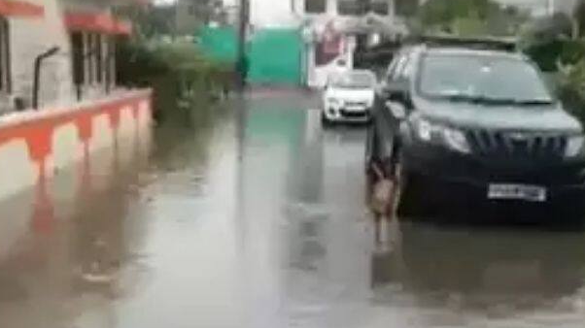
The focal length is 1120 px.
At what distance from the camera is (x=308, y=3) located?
49.0 metres

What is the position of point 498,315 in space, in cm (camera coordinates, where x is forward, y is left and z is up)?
(694, -128, -95)

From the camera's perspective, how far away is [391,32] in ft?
144

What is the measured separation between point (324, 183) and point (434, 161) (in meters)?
3.84

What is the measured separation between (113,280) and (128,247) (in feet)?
4.13

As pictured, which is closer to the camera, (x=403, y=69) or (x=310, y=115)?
(x=403, y=69)

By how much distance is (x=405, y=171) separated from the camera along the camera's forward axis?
10221 millimetres

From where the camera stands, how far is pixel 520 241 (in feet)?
31.6

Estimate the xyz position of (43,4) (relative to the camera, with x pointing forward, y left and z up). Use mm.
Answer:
(20788, 4623, 2965)

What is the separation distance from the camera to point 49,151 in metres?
13.7

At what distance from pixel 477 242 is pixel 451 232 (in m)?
0.45

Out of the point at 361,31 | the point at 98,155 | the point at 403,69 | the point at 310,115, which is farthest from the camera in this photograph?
the point at 361,31

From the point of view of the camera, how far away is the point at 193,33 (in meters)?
47.4

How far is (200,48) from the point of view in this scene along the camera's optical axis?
3333 cm

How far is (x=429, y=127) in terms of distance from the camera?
10.0 m

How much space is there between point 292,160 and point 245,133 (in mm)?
5643

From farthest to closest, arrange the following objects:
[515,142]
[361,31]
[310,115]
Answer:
1. [361,31]
2. [310,115]
3. [515,142]

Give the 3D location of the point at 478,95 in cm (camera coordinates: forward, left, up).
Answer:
(1089, -182, 67)

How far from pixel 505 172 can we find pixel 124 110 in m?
11.7

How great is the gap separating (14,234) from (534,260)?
172 inches

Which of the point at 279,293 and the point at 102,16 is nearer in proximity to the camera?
the point at 279,293

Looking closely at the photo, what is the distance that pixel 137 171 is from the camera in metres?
14.7

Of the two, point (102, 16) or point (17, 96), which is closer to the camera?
point (17, 96)
